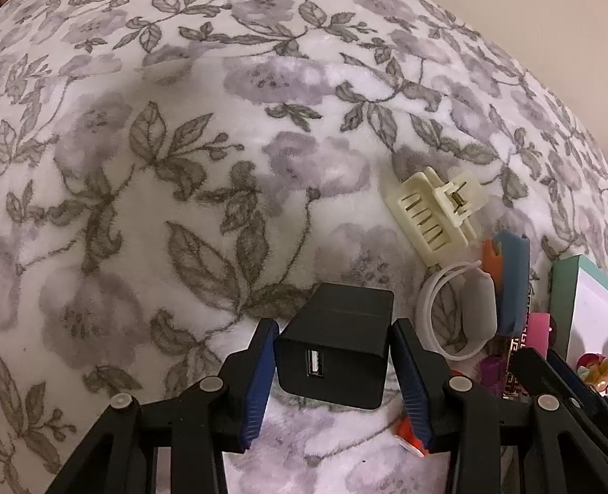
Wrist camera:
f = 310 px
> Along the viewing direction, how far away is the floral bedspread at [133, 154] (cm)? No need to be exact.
It's roughly 16 cm from the lens.
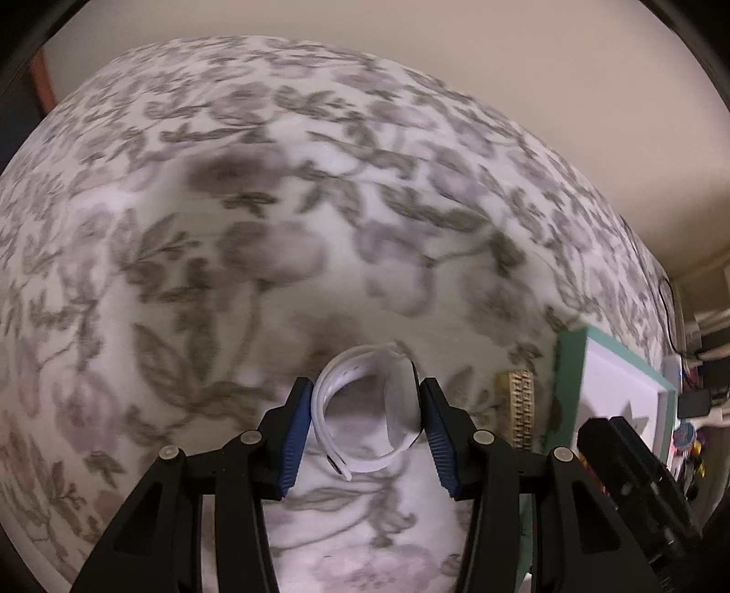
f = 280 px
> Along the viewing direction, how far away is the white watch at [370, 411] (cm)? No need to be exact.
It's roughly 14 cm from the lens.
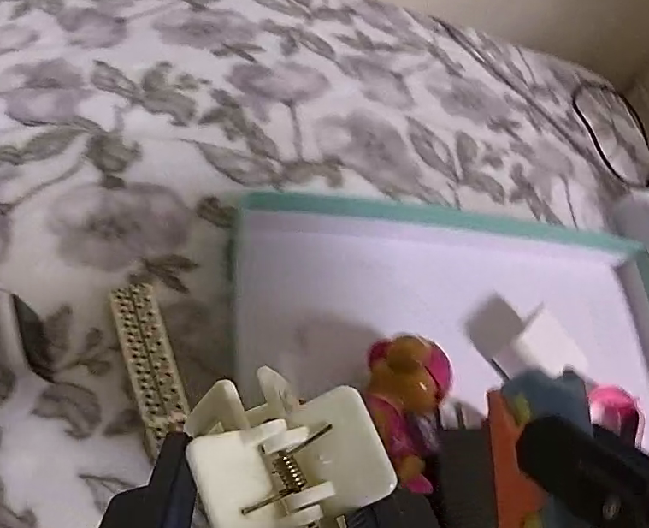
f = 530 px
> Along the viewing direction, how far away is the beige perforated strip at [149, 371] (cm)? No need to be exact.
It's roughly 20 cm from the lens.
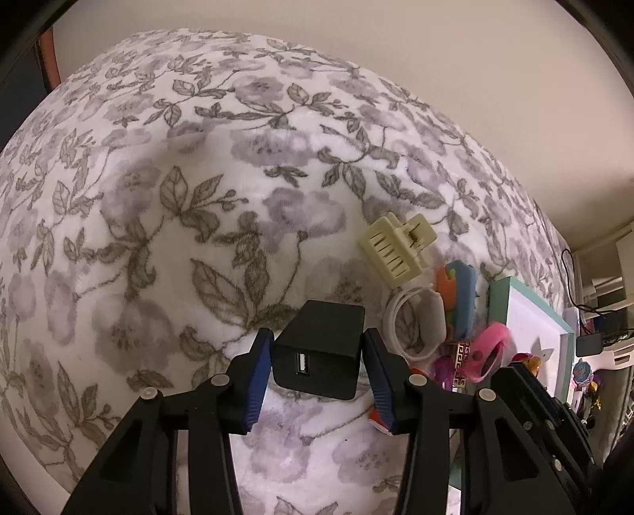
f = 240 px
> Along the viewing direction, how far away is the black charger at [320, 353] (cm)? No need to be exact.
It's roughly 10 cm from the lens.
